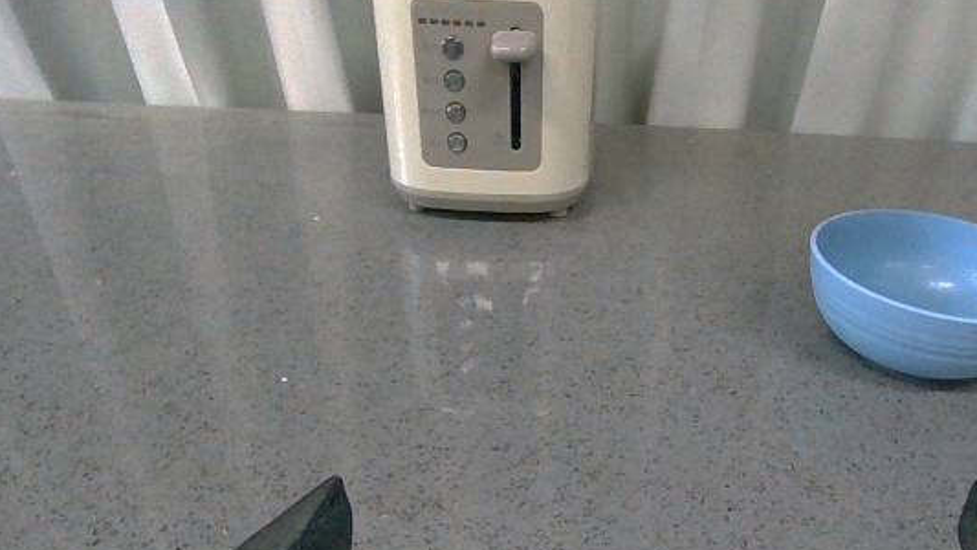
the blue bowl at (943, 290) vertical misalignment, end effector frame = down 11.9 cm
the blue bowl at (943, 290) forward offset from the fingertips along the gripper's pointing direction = 32.2 cm
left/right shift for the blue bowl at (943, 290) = right 21.1 cm
